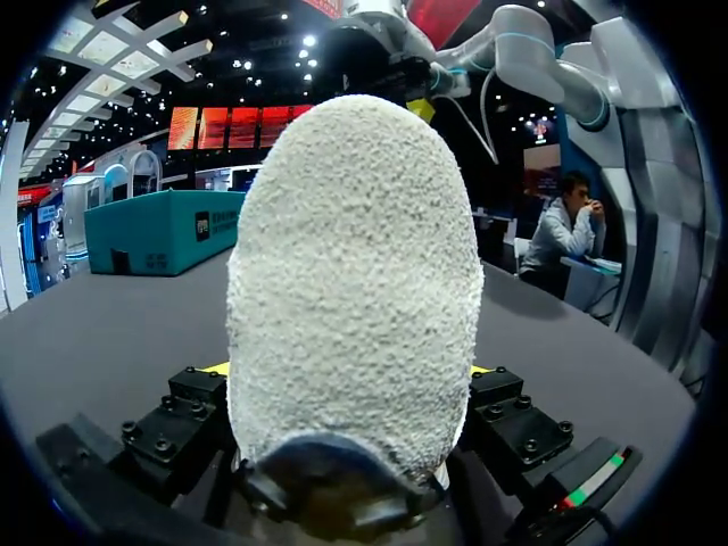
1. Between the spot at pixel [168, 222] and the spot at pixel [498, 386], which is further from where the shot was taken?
The spot at pixel [168, 222].
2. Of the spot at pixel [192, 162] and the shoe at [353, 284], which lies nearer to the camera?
The shoe at [353, 284].
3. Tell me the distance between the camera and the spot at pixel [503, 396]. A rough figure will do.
Around 6 centimetres.
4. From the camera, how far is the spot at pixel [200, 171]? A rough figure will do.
Around 427 centimetres.
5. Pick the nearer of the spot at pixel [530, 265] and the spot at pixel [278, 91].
The spot at pixel [530, 265].
